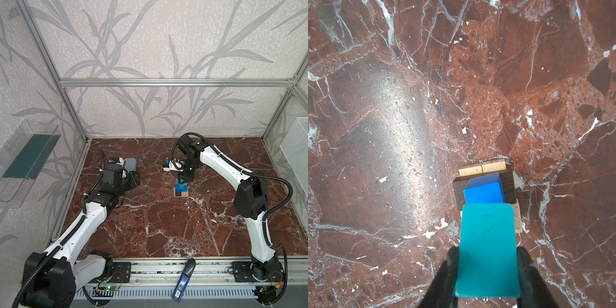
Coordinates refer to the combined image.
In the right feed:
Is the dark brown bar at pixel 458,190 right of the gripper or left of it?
left
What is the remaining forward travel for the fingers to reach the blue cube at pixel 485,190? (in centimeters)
5.0 centimeters
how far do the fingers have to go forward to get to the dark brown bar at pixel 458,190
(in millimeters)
78 millimeters
